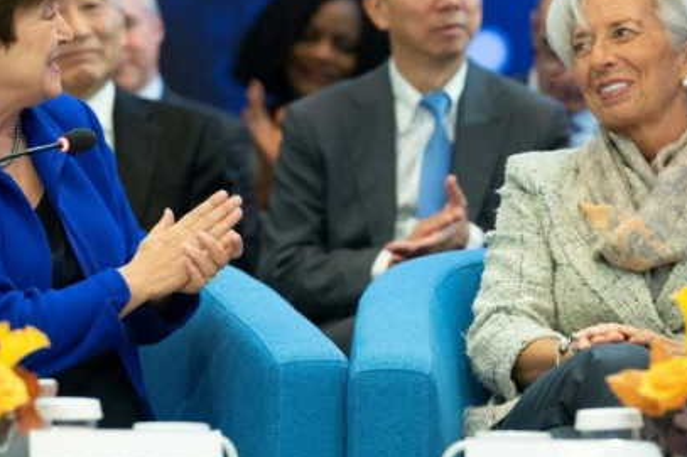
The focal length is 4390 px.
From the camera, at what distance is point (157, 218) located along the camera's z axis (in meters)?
10.9

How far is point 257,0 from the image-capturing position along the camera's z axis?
13752mm

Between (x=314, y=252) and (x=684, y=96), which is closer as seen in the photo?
(x=684, y=96)

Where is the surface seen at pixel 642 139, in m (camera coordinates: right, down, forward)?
(0.56, -0.17, 8.18)

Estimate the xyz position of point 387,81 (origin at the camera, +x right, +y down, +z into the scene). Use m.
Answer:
(0.11, -0.36, 10.90)

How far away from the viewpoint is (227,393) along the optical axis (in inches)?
305

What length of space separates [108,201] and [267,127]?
5553 mm

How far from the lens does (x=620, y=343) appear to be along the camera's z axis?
7249 millimetres

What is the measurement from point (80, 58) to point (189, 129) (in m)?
0.34

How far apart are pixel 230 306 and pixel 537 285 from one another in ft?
1.81

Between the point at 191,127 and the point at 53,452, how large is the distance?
6.03 m

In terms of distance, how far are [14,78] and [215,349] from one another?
987mm

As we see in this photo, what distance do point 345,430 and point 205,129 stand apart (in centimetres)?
370

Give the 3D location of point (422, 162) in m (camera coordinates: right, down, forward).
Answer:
(0.19, -0.16, 10.67)

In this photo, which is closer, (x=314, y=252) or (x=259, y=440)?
(x=259, y=440)

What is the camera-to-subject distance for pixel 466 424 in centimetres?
779

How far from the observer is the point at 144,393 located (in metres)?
7.39

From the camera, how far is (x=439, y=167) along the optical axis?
10635 millimetres

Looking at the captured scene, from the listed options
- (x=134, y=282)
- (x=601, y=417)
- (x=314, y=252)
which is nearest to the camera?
(x=601, y=417)

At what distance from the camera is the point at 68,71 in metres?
11.2

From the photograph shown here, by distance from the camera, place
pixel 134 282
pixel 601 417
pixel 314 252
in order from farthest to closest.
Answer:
1. pixel 314 252
2. pixel 134 282
3. pixel 601 417

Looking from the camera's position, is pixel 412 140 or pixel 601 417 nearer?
pixel 601 417

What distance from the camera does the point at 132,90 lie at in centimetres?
1337
